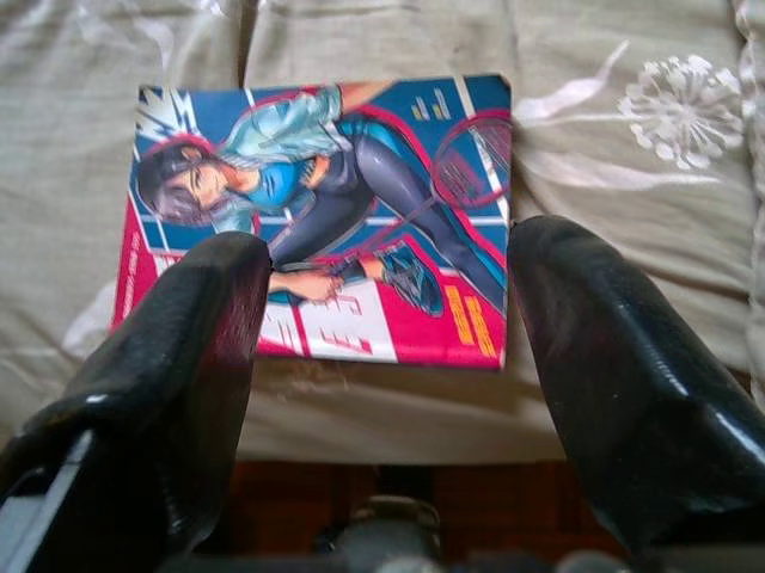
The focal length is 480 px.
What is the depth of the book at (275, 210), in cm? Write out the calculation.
Actual span ≈ 20.6 cm
Opposite edges: (126, 203), (508, 222)
Span in pixels = √((508 − 126)² + (222 − 203)²) = 382 px
Depth = focal length × actual span / span in pixels = 480 × 20.6 / 382 = 25.9 cm
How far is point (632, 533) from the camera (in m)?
0.06
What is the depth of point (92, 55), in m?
0.29
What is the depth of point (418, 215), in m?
0.24
